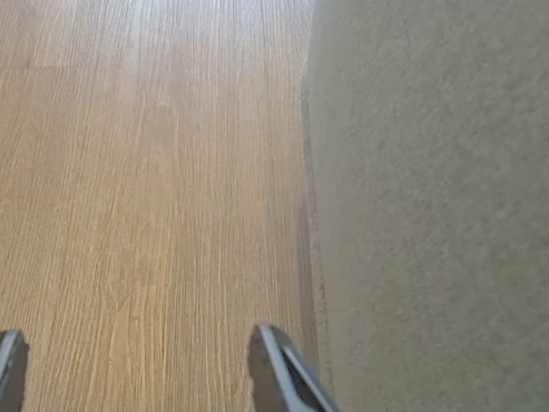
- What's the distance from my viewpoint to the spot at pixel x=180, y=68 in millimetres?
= 601
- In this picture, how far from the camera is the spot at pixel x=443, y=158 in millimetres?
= 183
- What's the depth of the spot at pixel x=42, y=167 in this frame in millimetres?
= 502
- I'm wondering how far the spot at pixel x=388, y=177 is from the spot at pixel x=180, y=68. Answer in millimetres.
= 426
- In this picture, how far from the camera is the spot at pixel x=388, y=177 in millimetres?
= 223
